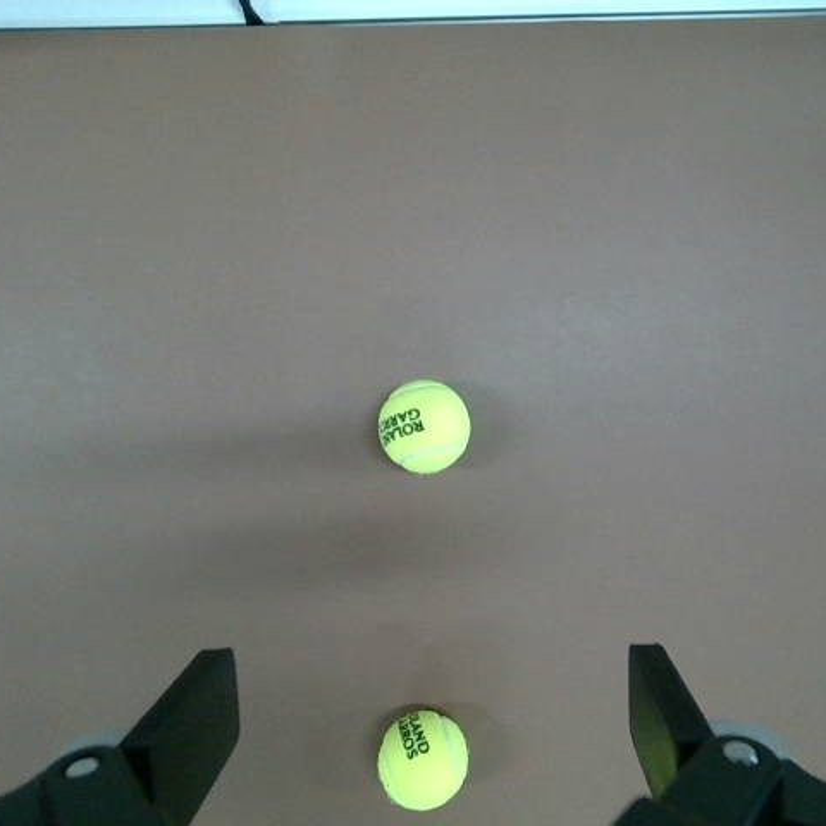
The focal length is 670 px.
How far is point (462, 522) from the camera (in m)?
0.527
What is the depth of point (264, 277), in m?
0.515
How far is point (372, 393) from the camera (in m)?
0.521
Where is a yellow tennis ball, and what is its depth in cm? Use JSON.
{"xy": [425, 752], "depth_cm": 47.4}
